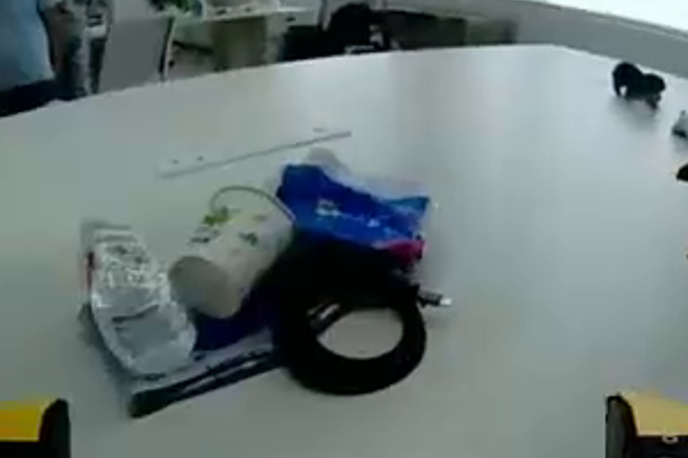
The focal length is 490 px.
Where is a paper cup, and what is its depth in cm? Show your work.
Pixel: (246, 230)
Opposite edges: (195, 230), (264, 271)
Span in pixels = sqrt((264 - 195)^2 + (271 - 230)^2) = 80 px
Physical span: about 5.4 cm
Distance = focal length * physical span / span in pixels = 490 * 5.4 / 80 = 33.1 cm
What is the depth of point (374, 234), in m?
0.382
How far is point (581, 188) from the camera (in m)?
0.540
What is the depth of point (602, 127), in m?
0.779
